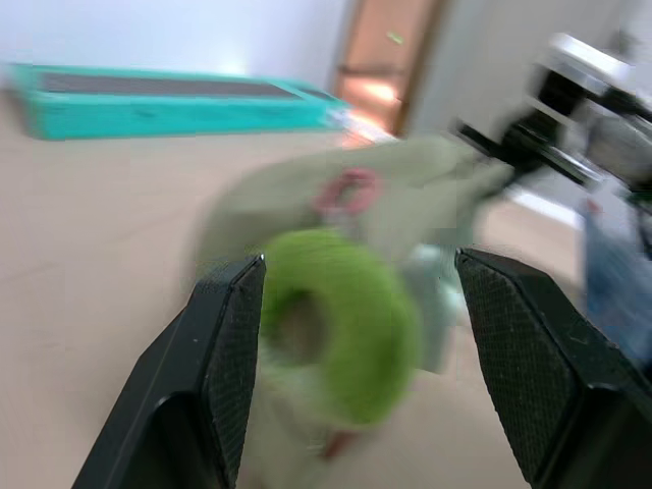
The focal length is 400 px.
Question: Is pixel column 496, row 274 more in the foreground than pixel column 506, row 124? (yes/no)
Answer: Yes.

Question: Calculate the distance from pixel column 255, row 78 to pixel column 544, row 382. Use mm.
Answer: About 793 millimetres.

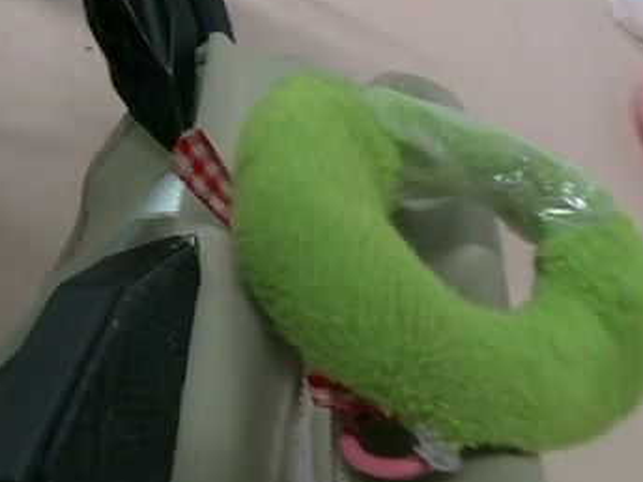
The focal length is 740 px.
Question: Is pixel column 199, row 170 more in the foreground than the green plush keychain near column 430, row 294? (yes/no)
Answer: No.

Question: Calculate the distance from pixel column 628, row 116 to the green plush keychain near column 430, row 294. Use mm.
Answer: About 472 millimetres.

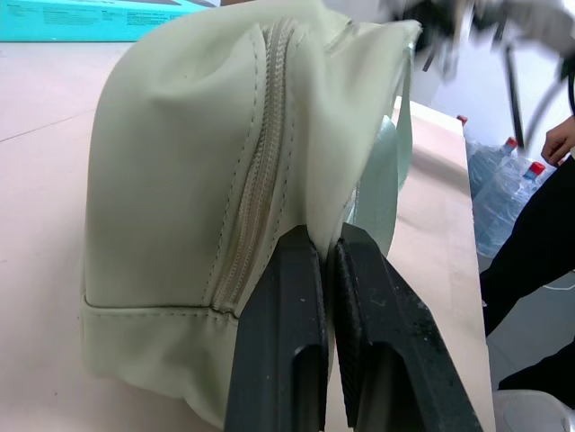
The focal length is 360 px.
Question: Is pixel column 132, row 179 more in the foreground than pixel column 73, row 32? (yes/no)
Answer: Yes.

Question: Calculate the distance from the pouch near column 198, row 153 to pixel column 196, row 163. Use mm.
Answer: About 3 millimetres.

